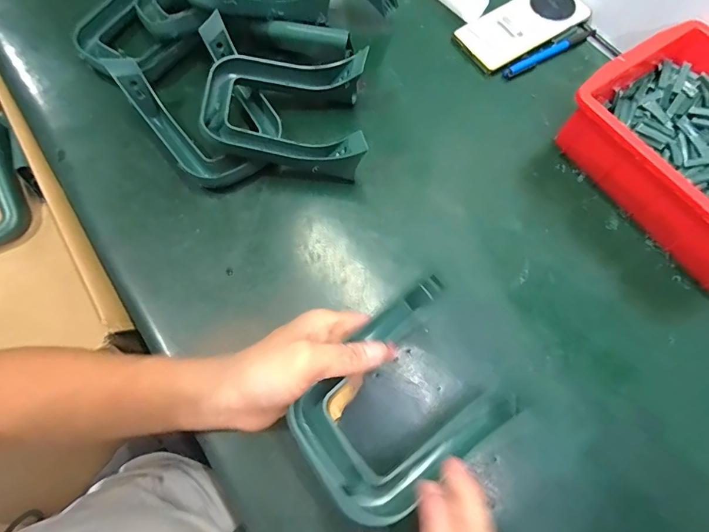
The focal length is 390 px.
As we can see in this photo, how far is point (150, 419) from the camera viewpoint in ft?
0.867

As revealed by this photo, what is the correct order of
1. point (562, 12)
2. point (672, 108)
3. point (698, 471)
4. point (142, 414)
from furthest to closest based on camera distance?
point (562, 12) > point (672, 108) > point (698, 471) > point (142, 414)

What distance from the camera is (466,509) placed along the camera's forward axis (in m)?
0.219

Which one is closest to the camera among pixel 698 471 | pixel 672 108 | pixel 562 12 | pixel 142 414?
pixel 142 414

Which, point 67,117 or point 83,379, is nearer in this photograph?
point 83,379

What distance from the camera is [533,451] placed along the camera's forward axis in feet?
1.049

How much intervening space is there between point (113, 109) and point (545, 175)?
0.482m

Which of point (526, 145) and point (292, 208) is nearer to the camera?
point (292, 208)

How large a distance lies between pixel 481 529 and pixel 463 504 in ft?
0.047

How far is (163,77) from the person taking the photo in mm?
443

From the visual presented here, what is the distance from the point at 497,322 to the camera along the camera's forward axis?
35.9 centimetres

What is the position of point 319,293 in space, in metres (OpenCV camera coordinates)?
(-0.033, 0.026, 0.365)

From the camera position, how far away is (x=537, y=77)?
0.463 m

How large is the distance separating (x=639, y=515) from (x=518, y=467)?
0.097 meters

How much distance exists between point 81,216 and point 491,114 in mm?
460

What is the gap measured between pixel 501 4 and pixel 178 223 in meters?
0.473

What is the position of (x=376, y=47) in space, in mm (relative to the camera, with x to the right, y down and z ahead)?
(29, -286, 505)

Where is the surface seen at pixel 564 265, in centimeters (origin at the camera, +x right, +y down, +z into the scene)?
(20.6, 0.0, 37.8)

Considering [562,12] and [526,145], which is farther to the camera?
[562,12]

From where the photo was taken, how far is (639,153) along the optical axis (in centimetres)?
35.1

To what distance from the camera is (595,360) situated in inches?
13.68

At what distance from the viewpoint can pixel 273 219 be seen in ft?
1.281
